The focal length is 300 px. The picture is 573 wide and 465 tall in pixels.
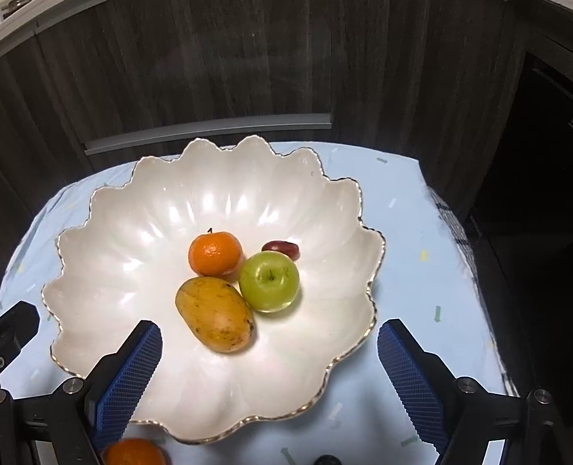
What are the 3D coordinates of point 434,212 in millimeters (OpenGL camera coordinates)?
(163, 22, -303)

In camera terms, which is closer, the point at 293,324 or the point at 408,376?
the point at 408,376

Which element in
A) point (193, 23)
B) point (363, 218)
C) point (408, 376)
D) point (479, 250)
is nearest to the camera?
point (408, 376)

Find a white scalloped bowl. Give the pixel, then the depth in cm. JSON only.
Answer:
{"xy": [70, 240], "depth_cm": 23.4}

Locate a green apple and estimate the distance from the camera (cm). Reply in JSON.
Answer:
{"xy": [268, 281], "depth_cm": 22.1}

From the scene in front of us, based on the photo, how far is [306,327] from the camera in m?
0.231

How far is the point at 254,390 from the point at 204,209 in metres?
0.196

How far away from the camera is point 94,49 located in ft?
1.371

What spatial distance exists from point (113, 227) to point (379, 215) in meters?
0.282

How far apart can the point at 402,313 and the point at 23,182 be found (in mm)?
1006

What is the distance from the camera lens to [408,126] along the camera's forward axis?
1.916 ft

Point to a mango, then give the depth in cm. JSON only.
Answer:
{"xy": [216, 313], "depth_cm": 20.8}

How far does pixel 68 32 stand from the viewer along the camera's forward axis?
37.4 centimetres

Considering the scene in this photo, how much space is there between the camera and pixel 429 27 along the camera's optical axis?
411 millimetres

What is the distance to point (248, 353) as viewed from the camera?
22.3 cm

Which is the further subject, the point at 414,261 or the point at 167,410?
the point at 414,261

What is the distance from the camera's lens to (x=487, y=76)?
0.465m

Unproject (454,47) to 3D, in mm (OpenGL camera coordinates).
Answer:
(330, 357, -433)

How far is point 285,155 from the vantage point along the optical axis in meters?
0.296

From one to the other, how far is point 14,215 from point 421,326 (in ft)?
3.592

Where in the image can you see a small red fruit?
(281,248)
